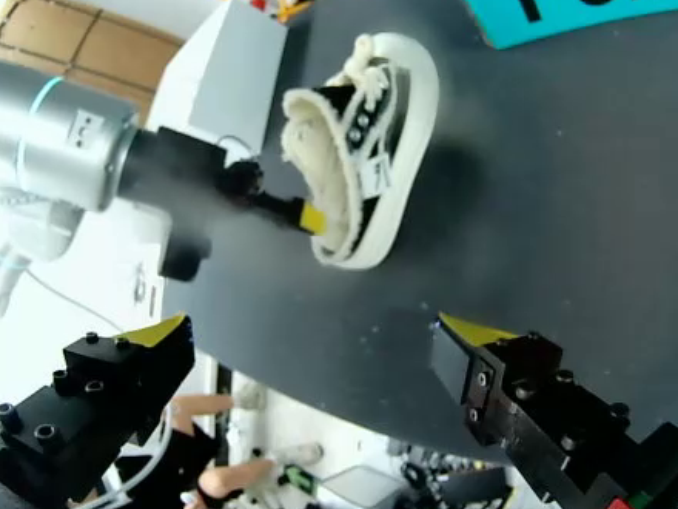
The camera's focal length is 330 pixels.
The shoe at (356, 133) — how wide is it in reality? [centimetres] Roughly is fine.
14

